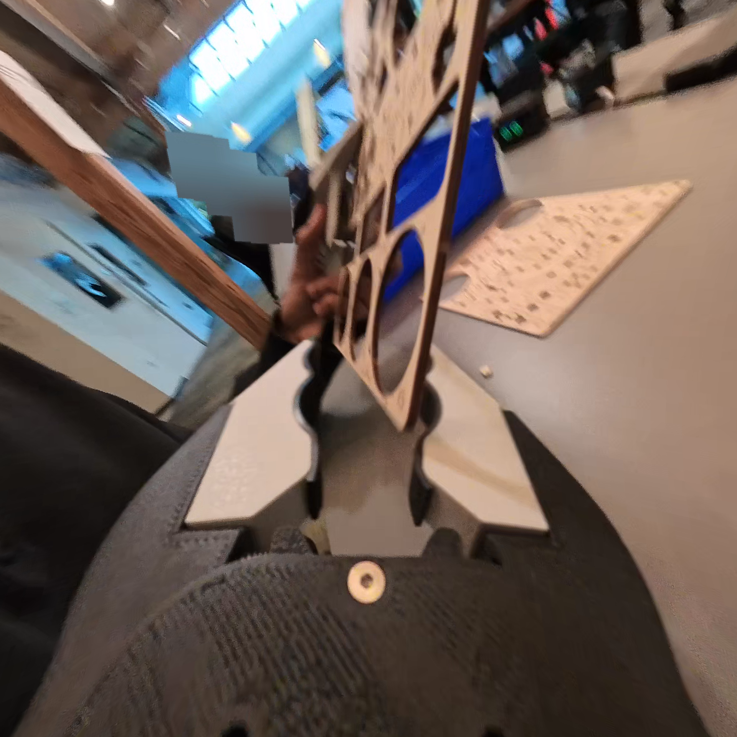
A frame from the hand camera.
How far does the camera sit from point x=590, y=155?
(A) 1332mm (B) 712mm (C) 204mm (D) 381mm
(D)
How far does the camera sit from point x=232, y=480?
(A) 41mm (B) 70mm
(B)
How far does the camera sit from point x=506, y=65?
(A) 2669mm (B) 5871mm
(A)
